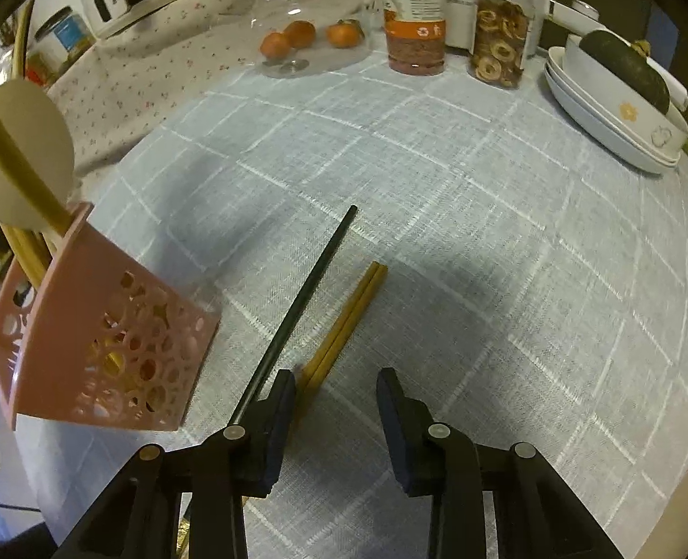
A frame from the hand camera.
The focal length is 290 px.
### does point x=482, y=275 exceed 5.9 cm in distance from the camera
yep

### Depth check: is point x=503, y=500 in front of point x=361, y=148 from the camera's point of view?
yep

### What's the spatial distance between point x=434, y=312 and point x=482, y=275, in centimetres? Round it.
3 cm

### Between point x=361, y=148 and point x=503, y=500, how far is it, in centimetres? Round it.
20 cm

